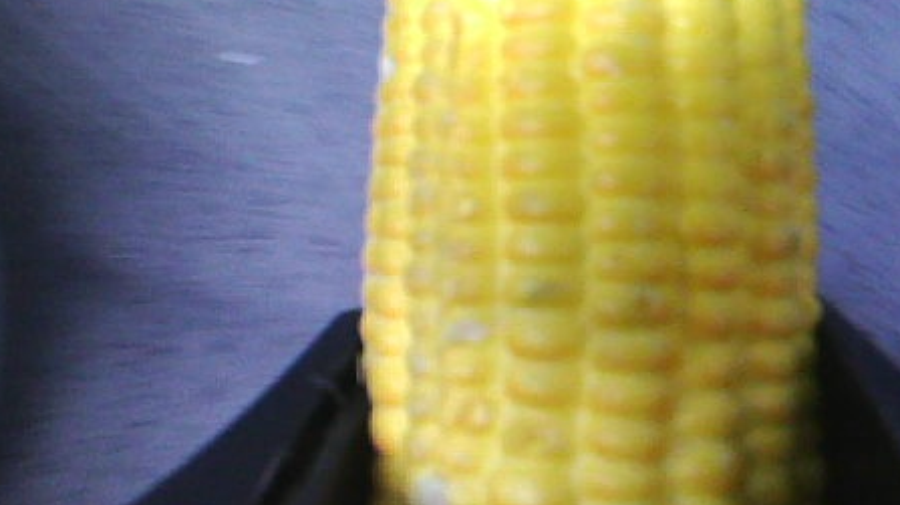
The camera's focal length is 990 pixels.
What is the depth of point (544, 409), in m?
0.09
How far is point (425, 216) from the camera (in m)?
0.09
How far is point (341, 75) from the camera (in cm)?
30.4
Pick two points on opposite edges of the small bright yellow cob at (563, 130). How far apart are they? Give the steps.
Physical span ≈ 4.5 cm
Edges: (376, 134), (809, 127)
Span in pixels = sqrt((809 - 376)^2 + (134 - 127)^2) = 433 px
